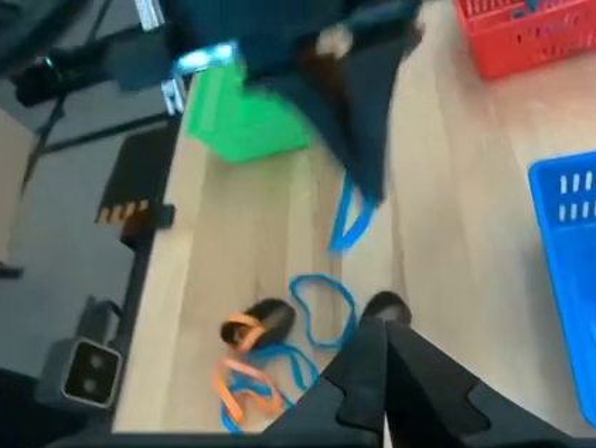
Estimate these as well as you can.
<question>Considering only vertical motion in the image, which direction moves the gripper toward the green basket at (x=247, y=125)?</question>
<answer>Up</answer>
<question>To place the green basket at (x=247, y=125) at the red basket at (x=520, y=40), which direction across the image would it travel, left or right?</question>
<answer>Right</answer>
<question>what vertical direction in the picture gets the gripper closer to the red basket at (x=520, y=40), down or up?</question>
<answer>Up</answer>
